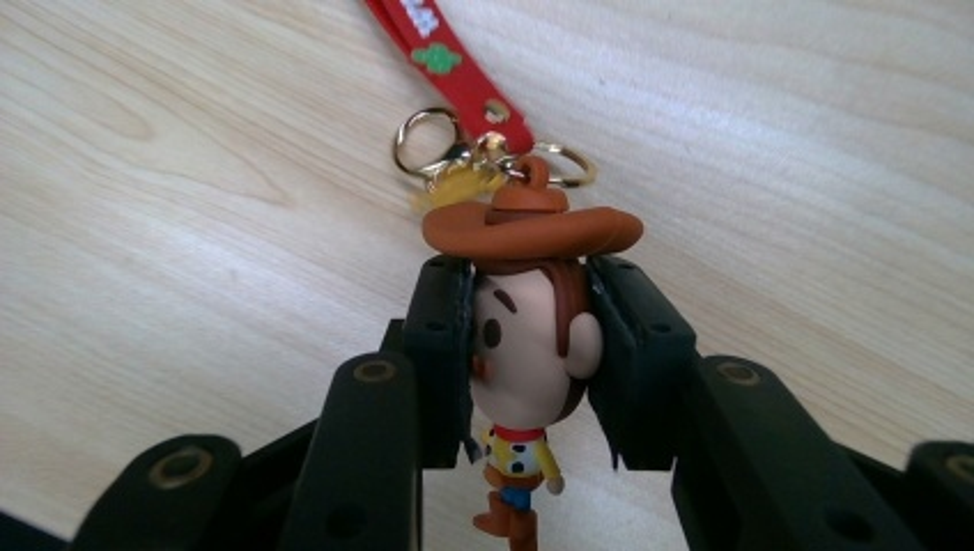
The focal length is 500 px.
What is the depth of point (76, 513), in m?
0.165
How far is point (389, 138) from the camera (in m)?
0.154
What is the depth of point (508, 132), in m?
0.124
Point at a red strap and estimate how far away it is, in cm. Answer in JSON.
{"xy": [472, 86], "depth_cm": 12.3}
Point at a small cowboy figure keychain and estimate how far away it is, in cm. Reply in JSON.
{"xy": [524, 237], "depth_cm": 8.8}
